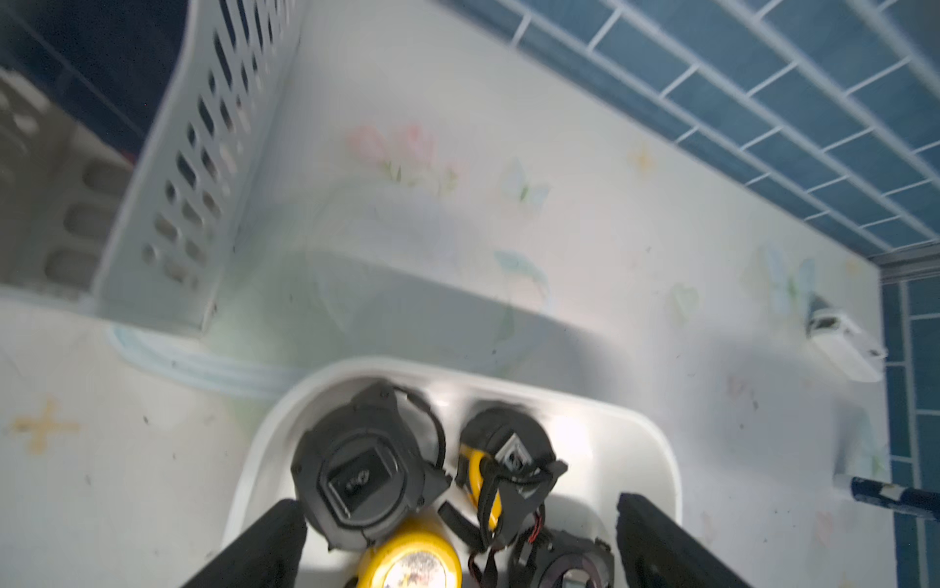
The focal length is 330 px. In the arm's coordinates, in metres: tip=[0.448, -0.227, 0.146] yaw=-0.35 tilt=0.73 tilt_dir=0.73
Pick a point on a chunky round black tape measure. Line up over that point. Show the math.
Chunky round black tape measure: at (367, 475)
Going straight down, the gripper lands at: (396, 443)
Offset right in the image ≈ -0.015 m
Offset up in the image ≈ -0.013 m
Image right, in the arm's axes = (cos(yaw), sin(yaw)) = (cos(-0.35), sin(-0.35)) = (0.939, -0.343)
Image up, in the arm's axes = (-sin(yaw), cos(yaw)) = (0.343, 0.939)
Move = offset right × image right + offset up × image up = -0.015 × (0.939, -0.343) + (-0.013) × (0.343, 0.939) = (-0.019, -0.007) m
Goal = tip + move = (0.448, -0.227) + (-0.019, -0.007) = (0.429, -0.234) m
Distance to move = √((-0.019)² + (-0.007)²) = 0.02025 m
Lined up before the move (within 0.02 m)? 0.02025 ≥ 0.02, so no
